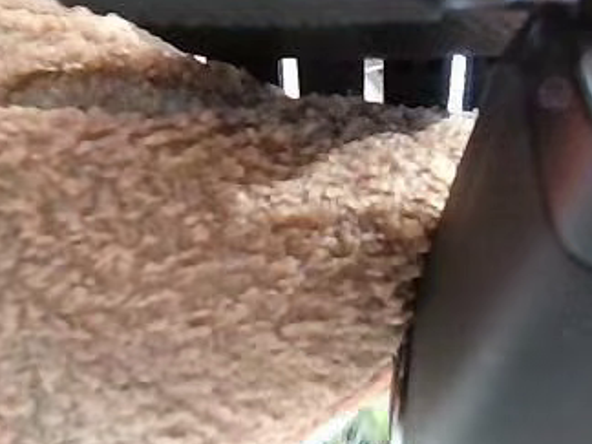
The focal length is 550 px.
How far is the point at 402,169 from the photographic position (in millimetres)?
85

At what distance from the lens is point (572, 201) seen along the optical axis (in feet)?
0.198

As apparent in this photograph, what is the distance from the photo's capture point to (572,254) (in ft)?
0.212

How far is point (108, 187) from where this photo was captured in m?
0.081

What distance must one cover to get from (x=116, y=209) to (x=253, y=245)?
20mm

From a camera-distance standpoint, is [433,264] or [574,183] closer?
[574,183]

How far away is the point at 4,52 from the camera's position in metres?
0.090

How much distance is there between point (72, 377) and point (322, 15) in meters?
0.065

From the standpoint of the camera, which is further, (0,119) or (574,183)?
(0,119)

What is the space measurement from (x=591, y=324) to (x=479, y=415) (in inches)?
0.91

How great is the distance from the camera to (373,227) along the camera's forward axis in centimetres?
8.4

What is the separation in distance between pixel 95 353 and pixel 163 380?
0.43 inches

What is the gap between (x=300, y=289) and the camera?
0.276ft

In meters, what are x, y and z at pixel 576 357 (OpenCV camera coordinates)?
(0.039, 0.019, 0.074)

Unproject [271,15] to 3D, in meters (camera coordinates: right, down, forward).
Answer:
(-0.003, -0.024, 0.065)

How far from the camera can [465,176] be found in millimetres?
76

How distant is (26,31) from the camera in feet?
0.302

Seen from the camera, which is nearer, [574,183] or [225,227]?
[574,183]

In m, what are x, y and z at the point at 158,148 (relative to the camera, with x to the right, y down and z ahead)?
(-0.019, -0.010, 0.080)

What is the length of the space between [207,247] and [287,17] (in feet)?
0.113

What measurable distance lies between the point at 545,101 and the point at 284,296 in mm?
46
